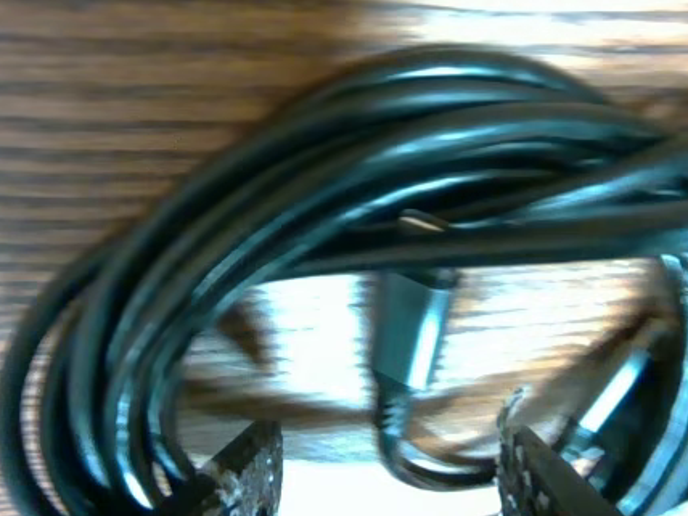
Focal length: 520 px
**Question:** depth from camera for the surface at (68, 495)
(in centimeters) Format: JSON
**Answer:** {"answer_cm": 9.7}

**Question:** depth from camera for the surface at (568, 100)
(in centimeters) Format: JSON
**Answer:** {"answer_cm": 7.1}

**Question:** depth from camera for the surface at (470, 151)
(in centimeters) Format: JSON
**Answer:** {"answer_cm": 7.1}

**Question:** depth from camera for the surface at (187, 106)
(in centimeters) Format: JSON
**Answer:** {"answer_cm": 7.3}

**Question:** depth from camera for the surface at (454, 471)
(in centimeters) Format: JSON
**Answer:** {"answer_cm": 13.2}

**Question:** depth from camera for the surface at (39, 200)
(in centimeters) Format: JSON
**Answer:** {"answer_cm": 7.9}

